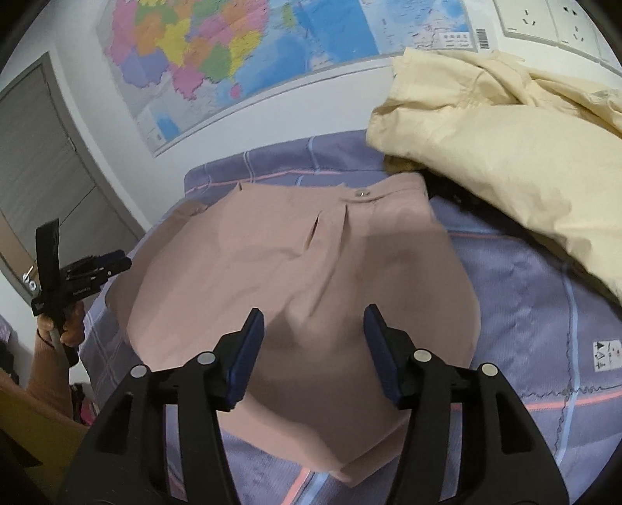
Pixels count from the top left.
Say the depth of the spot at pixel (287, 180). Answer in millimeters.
approximately 382 mm
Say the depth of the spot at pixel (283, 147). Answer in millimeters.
approximately 387 mm
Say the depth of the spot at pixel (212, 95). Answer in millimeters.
approximately 366 mm
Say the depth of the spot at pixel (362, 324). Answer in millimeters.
approximately 129 mm
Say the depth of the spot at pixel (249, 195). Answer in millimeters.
approximately 270 mm
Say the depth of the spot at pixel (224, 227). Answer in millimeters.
approximately 251 mm
